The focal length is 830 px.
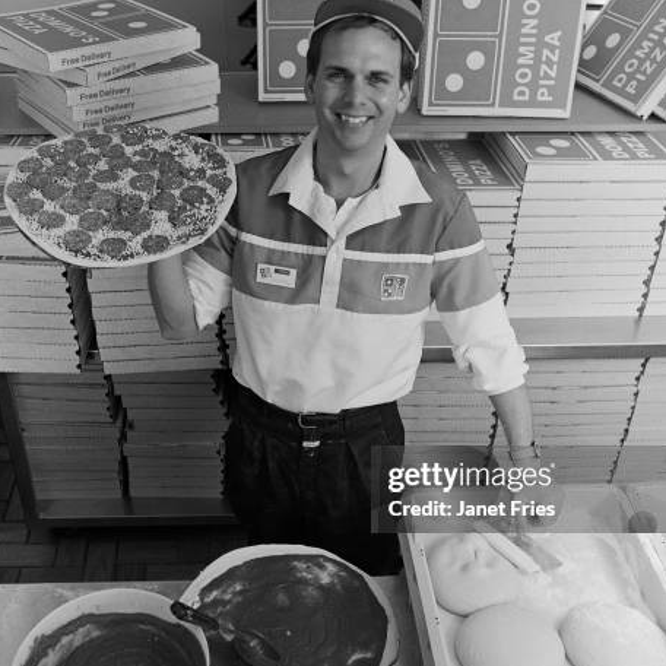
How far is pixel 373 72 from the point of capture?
4.88ft

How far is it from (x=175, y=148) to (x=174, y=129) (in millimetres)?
501

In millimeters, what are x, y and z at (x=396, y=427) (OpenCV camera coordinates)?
(152, 227, 2014)

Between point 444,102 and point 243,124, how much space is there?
0.56 m

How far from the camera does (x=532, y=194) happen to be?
2318mm

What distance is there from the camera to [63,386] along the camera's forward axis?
260cm

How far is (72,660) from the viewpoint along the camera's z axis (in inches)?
47.1

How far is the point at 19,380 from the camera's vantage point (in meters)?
2.58

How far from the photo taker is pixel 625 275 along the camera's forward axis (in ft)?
8.24

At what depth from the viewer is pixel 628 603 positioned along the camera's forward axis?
1.35m

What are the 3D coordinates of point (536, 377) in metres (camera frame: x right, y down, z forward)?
(0.64, 0.14, 2.66)

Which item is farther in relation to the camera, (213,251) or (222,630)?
(213,251)

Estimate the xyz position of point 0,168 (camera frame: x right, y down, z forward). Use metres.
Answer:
(-0.94, -0.47, 2.31)

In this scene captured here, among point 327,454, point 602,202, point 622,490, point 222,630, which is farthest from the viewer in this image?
point 602,202

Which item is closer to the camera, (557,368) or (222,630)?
(222,630)

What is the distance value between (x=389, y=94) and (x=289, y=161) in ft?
1.01

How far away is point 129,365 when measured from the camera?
8.22 feet

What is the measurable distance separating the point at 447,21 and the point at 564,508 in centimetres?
138

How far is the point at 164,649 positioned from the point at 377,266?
2.83 feet

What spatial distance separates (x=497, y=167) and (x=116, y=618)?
1.71 m

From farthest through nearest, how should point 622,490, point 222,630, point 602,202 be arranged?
point 602,202
point 622,490
point 222,630

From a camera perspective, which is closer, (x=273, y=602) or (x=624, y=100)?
(x=273, y=602)

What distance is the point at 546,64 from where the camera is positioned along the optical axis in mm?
2309
